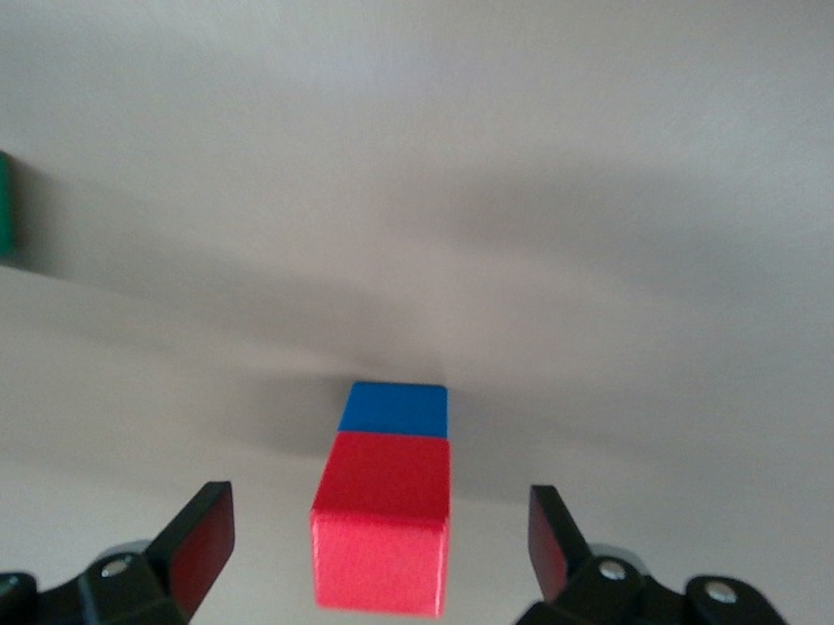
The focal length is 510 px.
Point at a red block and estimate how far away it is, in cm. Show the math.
Pixel: (382, 542)
Endpoints: (310, 517), (449, 528)
Size in the image = √((449 - 310)² + (528 - 517)²) = 139 px
Actual size ≈ 5.2 cm
Depth = focal length · actual size / size in the image = 510 · 5.2 / 139 = 19.1 cm
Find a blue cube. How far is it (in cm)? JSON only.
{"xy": [395, 409], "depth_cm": 24.4}
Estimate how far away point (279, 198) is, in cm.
23.2
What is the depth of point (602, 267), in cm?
23.6
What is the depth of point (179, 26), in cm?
20.8
